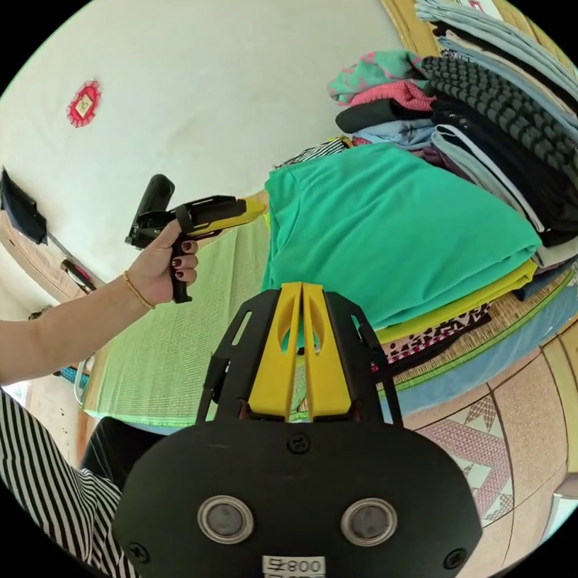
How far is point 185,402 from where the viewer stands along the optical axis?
41.2 cm

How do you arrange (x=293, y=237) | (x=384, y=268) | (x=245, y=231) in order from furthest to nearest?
1. (x=245, y=231)
2. (x=293, y=237)
3. (x=384, y=268)

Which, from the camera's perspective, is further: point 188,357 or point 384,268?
point 188,357

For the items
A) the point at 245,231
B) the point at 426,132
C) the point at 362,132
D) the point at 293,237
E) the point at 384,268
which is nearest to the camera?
the point at 384,268

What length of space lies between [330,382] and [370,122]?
697 mm

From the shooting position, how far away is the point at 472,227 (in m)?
0.13

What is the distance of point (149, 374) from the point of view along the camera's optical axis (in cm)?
52.6

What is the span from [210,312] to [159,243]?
0.39 m

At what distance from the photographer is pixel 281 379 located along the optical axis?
68 millimetres

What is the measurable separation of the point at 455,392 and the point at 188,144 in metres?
1.13

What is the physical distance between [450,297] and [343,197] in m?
0.17

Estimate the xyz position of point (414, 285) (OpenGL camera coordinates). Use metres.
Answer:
(0.101, 0.003, -0.140)

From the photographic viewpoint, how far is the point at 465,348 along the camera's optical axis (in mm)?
203

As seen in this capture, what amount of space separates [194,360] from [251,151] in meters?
0.83

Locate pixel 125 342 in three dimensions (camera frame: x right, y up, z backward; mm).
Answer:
(-744, -238, -704)

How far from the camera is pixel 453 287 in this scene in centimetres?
13.0

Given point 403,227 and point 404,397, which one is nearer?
point 403,227

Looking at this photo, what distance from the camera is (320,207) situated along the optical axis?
22.9 cm

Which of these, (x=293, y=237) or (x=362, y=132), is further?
(x=362, y=132)

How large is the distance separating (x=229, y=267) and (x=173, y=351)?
0.33 metres

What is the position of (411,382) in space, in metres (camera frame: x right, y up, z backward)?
(0.167, -0.128, -0.222)

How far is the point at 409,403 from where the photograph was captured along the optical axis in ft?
0.74

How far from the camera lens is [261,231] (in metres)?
0.70
